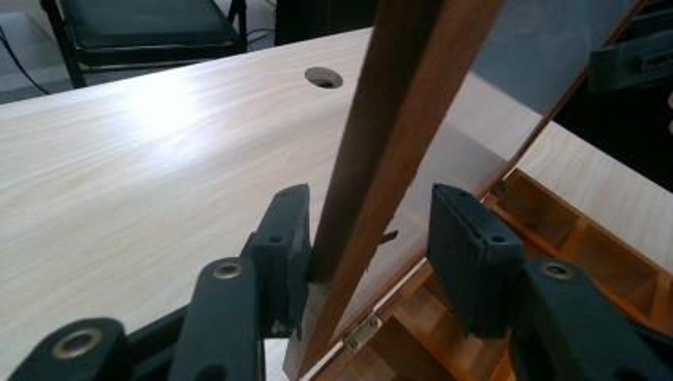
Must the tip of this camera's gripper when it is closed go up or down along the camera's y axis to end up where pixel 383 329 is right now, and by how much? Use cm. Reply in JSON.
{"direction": "down", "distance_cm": 7.3}

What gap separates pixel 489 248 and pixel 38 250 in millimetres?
266

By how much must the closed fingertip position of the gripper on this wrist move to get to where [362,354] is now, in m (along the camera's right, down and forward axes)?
(0.007, 0.095, 0.100)

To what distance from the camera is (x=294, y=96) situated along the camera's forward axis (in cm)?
39.2

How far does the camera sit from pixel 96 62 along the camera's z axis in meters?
0.787

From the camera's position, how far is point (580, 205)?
37.8 cm

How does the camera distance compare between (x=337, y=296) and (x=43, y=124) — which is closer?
(x=337, y=296)

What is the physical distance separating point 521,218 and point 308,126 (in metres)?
0.223

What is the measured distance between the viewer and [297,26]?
129.0 centimetres

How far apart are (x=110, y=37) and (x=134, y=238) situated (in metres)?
0.770

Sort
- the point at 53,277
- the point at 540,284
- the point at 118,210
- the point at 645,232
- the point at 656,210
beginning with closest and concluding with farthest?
the point at 540,284, the point at 53,277, the point at 118,210, the point at 645,232, the point at 656,210

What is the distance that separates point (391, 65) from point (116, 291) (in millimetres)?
232

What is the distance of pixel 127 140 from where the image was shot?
293 mm

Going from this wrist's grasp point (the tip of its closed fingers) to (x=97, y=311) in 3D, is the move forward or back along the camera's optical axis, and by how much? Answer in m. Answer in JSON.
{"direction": "forward", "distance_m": 0.088}

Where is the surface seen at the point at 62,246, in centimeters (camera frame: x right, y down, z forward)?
(-17.8, 3.6, 22.2)

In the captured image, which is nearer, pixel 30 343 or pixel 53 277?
pixel 30 343

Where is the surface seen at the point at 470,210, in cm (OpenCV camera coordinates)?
(3.3, 0.5, 8.6)

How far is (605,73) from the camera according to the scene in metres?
0.190

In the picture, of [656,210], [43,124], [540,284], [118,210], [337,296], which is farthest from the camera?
[656,210]

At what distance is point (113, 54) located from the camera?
790 mm

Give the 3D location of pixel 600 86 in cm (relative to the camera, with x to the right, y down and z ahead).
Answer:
(15.0, -5.9, 19.4)

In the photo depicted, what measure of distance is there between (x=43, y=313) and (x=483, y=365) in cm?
26.6

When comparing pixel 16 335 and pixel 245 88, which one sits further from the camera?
pixel 245 88

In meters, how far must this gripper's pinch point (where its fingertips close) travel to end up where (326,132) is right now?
0.258

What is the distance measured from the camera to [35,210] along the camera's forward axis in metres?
0.234

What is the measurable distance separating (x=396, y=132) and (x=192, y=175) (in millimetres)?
265

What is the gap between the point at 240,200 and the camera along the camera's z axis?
0.278 metres
